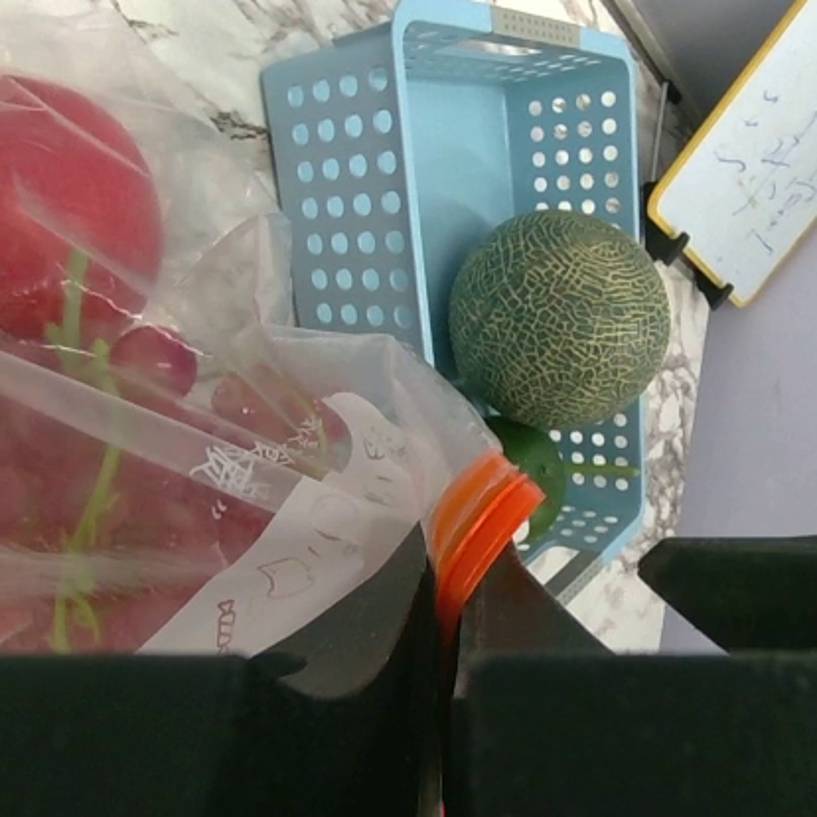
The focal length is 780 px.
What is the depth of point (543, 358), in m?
0.381
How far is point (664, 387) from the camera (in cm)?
75.1
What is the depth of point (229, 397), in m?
0.266
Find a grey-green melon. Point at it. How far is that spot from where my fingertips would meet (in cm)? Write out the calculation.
Where the fingertips would meet: at (459, 517), depth ≈ 14.9 cm
Grey-green melon: at (557, 302), depth ≈ 37.5 cm
Ahead = object depth − fingertip depth = 37.5 − 14.9 = 22.6 cm
Right of the fingertips ≈ 3.7 cm
Down from the fingertips ≈ -7.5 cm
Distance = √(ahead² + right² + down²) = √(22.6² + 3.7² + (-7.5)²) = 24.1 cm
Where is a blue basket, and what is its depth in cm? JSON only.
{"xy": [460, 115], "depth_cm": 43.6}
